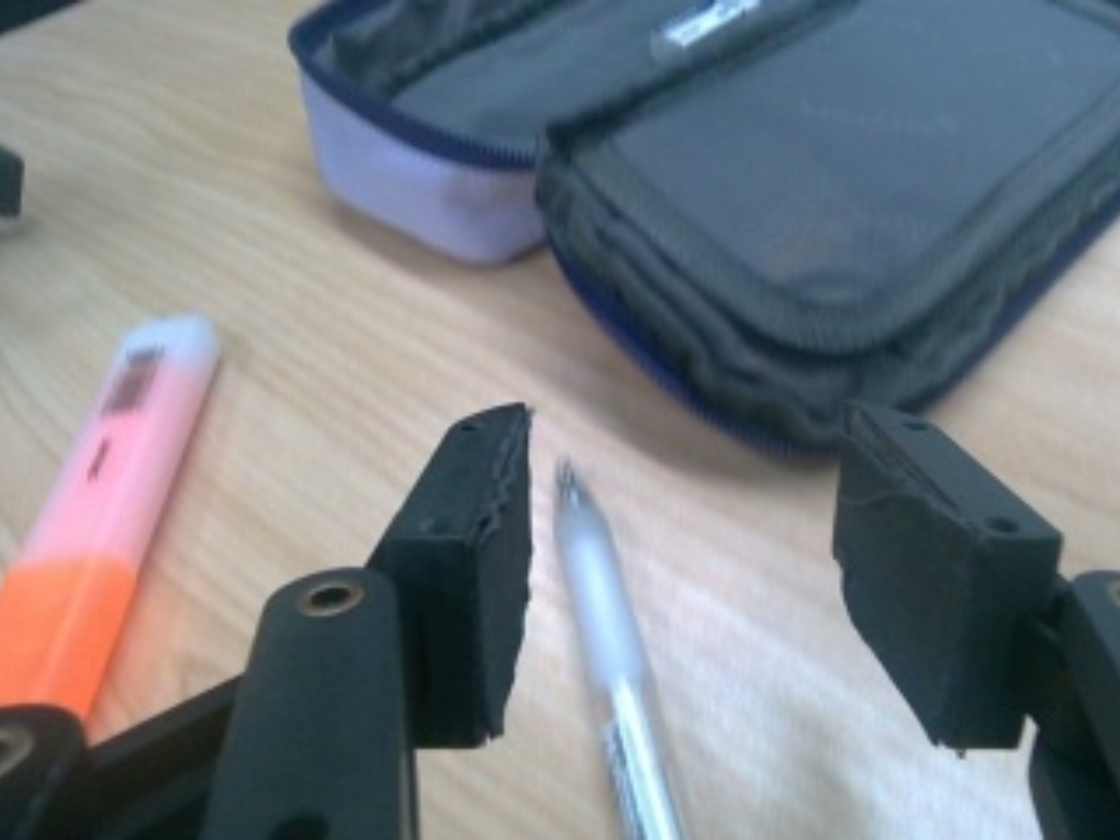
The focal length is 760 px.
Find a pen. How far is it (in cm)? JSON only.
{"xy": [617, 666], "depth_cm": 13.5}
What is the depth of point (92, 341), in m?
0.231
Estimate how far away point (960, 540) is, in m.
0.072
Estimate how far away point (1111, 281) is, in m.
0.192
